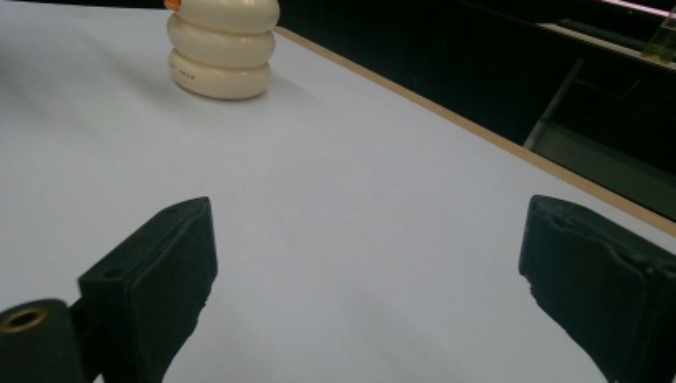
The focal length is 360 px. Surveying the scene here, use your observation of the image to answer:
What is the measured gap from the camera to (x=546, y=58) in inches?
56.13

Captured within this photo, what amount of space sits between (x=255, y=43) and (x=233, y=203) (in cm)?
17.8

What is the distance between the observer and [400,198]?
0.958 feet

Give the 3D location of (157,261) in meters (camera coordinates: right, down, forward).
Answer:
(-0.033, 0.013, 0.065)

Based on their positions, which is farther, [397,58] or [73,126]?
[397,58]

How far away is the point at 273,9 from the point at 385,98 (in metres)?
0.196

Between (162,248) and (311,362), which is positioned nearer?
(162,248)

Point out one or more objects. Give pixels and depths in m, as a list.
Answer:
- holder (222,45): 0.322 m

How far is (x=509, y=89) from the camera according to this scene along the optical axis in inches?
60.68

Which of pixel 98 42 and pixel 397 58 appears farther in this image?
pixel 397 58

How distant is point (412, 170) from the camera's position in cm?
33.4

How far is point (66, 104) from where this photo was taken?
0.287 meters

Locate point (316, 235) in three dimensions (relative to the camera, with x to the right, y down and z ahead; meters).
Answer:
(-0.014, 0.029, 0.235)

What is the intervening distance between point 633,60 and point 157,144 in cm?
114.4

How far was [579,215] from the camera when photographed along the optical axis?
7.7cm

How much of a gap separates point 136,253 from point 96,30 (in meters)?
0.484

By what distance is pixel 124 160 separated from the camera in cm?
24.8

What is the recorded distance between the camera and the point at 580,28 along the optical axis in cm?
120.5
